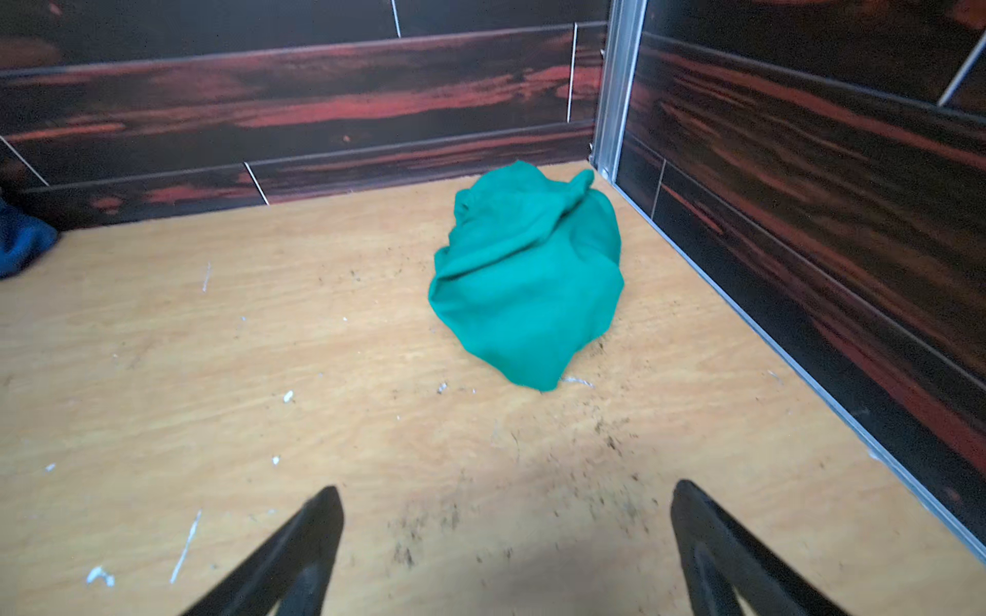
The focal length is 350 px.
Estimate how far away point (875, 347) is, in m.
0.247
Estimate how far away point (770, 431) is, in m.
0.213
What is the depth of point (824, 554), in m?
0.167
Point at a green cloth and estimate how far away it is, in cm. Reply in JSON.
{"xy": [528, 277], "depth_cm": 23.7}
